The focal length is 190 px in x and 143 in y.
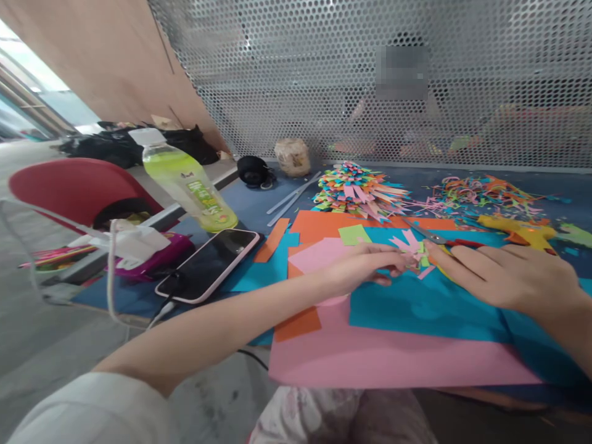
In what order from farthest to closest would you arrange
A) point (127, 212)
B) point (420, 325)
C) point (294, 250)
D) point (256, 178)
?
point (127, 212)
point (256, 178)
point (294, 250)
point (420, 325)

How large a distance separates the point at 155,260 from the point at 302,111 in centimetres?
59.3

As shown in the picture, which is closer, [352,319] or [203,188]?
[352,319]

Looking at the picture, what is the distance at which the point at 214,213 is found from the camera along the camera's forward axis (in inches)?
14.32

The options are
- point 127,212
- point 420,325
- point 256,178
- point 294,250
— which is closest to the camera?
point 420,325

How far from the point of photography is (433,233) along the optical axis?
0.298 metres

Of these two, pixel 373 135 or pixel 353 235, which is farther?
pixel 373 135

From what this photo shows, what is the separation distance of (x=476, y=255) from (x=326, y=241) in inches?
8.30

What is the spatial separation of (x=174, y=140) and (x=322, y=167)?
9.138 ft

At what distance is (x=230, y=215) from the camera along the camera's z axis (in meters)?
0.388

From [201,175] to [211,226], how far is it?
120 mm

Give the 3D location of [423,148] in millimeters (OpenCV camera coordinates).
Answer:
(395, -304, 545)

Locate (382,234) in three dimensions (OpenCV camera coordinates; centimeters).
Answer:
(15.2, 2.9, 31.9)

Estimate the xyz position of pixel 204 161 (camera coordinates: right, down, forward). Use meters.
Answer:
(-1.173, -1.069, 2.839)

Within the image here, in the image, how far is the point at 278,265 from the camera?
11.94 inches

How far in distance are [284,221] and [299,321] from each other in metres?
0.229

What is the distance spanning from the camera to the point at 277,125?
59.0 centimetres

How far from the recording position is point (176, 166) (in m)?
0.293

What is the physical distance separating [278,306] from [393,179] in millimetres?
476

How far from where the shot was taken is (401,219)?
0.340 metres

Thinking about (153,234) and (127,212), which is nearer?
(153,234)

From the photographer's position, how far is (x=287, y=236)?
1.170 feet

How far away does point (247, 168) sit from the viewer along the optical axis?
52.4 centimetres
